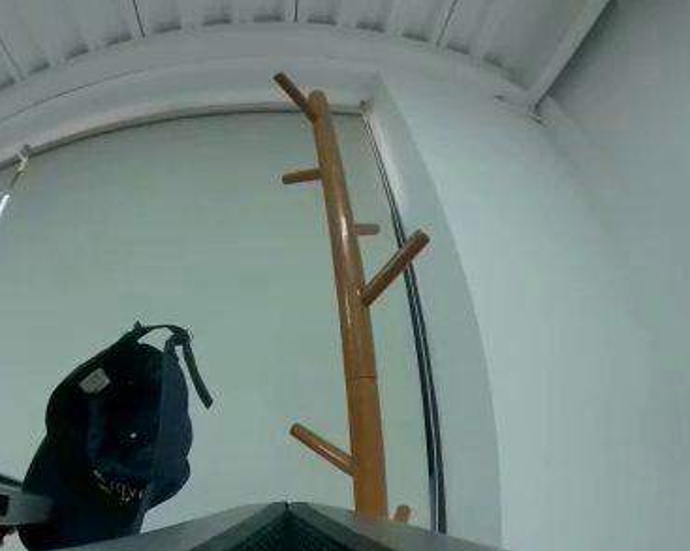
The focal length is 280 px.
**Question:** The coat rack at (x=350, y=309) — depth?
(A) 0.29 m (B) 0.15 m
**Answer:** (A)

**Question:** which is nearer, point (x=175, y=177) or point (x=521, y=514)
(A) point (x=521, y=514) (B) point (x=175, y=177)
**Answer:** (A)

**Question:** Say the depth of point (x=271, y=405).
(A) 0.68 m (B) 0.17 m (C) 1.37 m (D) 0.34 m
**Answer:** (A)

